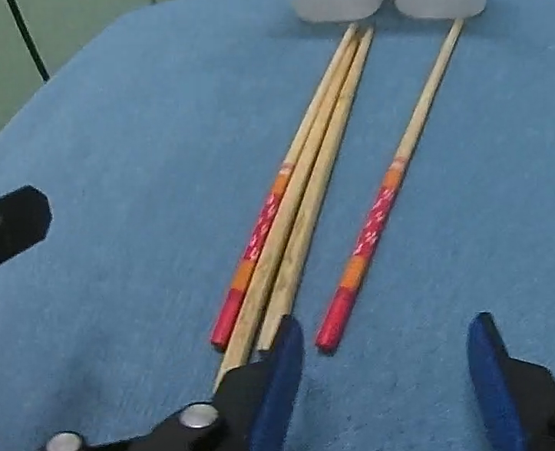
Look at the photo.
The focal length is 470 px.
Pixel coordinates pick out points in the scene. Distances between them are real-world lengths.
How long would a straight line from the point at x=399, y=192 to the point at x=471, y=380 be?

approximately 9.0 centimeters

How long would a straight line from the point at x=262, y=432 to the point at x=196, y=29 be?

approximately 37.2 centimeters

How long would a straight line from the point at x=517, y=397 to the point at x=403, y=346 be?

approximately 6.1 centimeters

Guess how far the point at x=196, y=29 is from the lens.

approximately 38.4 centimeters

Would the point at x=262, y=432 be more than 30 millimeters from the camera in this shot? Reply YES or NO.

YES

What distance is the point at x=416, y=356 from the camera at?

approximately 13.3 centimeters

